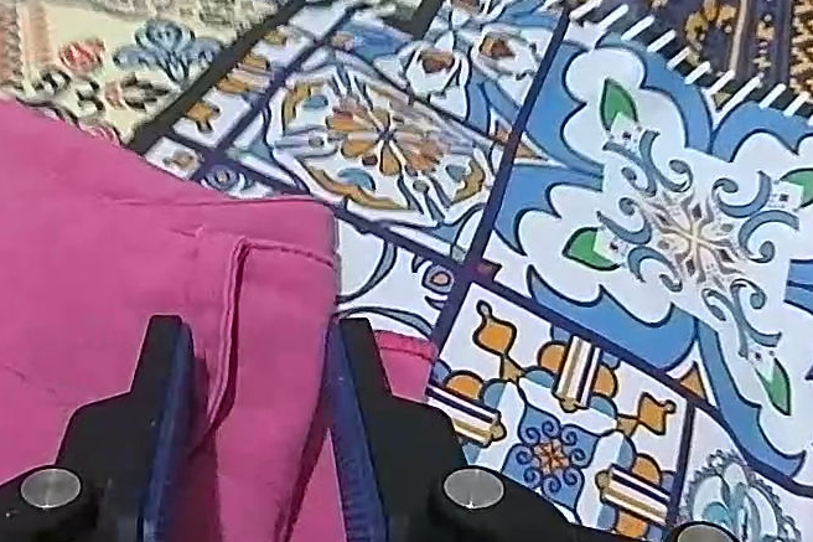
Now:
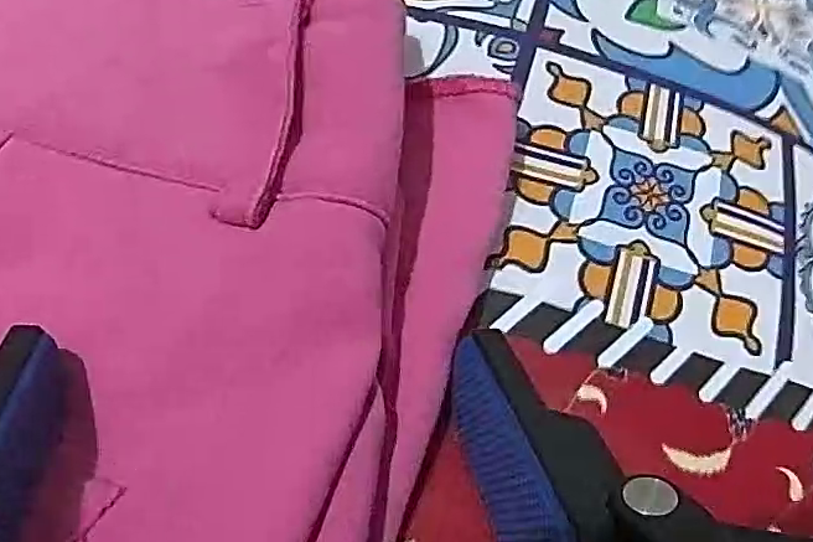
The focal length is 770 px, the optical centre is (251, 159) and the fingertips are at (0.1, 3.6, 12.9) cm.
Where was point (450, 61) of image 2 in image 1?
[383, 286]
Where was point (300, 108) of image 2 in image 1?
[230, 384]
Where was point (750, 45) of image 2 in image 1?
[676, 286]
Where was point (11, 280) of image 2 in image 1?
out of view
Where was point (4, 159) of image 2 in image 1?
out of view
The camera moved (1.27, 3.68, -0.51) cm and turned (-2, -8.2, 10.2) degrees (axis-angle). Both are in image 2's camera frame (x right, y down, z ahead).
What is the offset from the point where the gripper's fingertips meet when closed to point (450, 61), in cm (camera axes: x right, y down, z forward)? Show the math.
Same point in image 1: (383, 286)
Lens distortion: small
Corrected for the turn = (383, 286) rotated by (2, 8.2, -10.2) degrees = (518, 227)
Parallax in y = 227 − 61 = 166 px
Pixels from centre = 227 − 159 = 68 px
Depth = (focal length × move down − pixels from centre × move ahead) ÷ parallax = (770 × 3.68 − 68 × (-0.51)) ÷ 166 = (2833.6 − (-34.68)) ÷ 166 = 2868.28 ÷ 166 = 17.3 cm
Right of the camera ≈ 4.6 cm
Down from the camera ≈ -2.2 cm
From the fingertips = (right, down, depth) − fingertips = (4.6, -2.2, 17.3) − (0.1, 3.6, 12.9) = (4.5, -5.8, 4.4) cm
Would the fingertips close on that exact spot? no
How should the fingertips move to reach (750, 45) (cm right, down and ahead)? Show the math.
Same point in image 1: (676, 286)
Lens distortion: too large to triangulate
Estimated depth ≈ 17.6 cm
Right of the camera ≈ 13.6 cm
Down from the camera ≈ -3.1 cm
From the fingertips = (right, down, depth) − fingertips = (13.6, -3.1, 17.6) − (0.1, 3.6, 12.9) = (13.5, -6.7, 4.7) cm
Would the fingertips close on that exact spot? no
